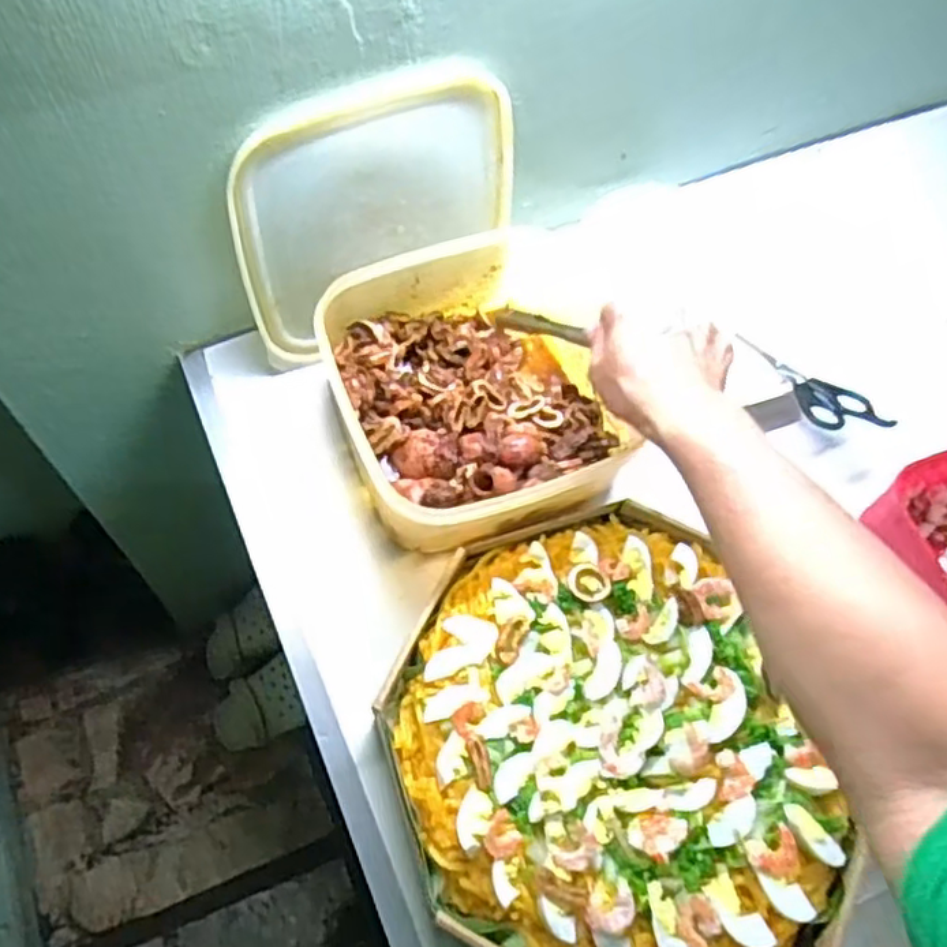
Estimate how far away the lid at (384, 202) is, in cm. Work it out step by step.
Edges: (233, 251), (514, 157)
Actual size parallel to the image plane ≈ 22.0 cm
Size in pixels = √((514 - 233)² + (251 - 157)²) = 296 px
Focal length ≈ 820 px
Distance = focal length × actual size / size in pixels = 820 × 22.0 / 296 = 60.9 cm
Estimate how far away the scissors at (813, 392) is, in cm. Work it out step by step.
Edges: (741, 342), (895, 420)
Actual size parallel to the image plane ≈ 13.7 cm
Size in pixels = √((895 - 741)² + (420 - 342)²) = 173 px
Distance = focal length × actual size / size in pixels = 820 × 13.7 / 173 = 64.9 cm
